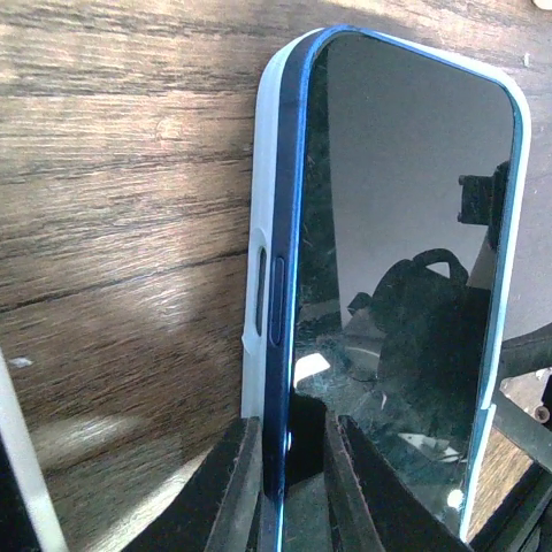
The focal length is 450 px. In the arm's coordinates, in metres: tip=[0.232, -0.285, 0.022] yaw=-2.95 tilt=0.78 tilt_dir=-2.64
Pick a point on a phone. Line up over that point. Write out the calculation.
Phone: at (393, 140)
Where the gripper would land: (292, 444)
Error right in the image: about 0.023 m
Error up in the image: about 0.062 m
Image right, in the arm's axes = (cos(yaw), sin(yaw)) = (cos(-2.95), sin(-2.95)) = (-0.982, -0.190)
Image up, in the arm's axes = (-sin(yaw), cos(yaw)) = (0.190, -0.982)
Move = error right * image right + error up * image up = 0.023 * (-0.982, -0.190) + 0.062 * (0.190, -0.982) = (-0.011, -0.065) m
New position = tip + move = (0.232, -0.285) + (-0.011, -0.065) = (0.221, -0.350) m
Distance to move = sqrt((-0.011)^2 + (-0.065)^2) = 0.066 m
Lined up before moving (within 0.02 m)? 0.066 >= 0.02, so no
